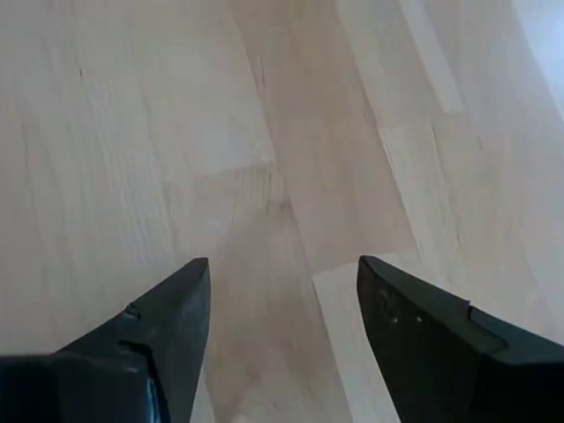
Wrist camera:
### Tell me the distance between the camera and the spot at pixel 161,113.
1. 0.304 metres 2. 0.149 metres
2

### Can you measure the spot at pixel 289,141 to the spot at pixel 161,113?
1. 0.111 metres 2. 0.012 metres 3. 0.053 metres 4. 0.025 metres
3

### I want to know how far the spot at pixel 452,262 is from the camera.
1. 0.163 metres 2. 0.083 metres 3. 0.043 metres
1

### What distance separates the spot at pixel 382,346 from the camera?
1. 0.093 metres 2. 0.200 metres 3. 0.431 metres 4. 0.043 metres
1

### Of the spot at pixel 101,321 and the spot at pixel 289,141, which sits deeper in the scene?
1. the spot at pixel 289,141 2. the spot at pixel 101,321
1

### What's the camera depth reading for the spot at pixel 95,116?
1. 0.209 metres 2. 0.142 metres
2

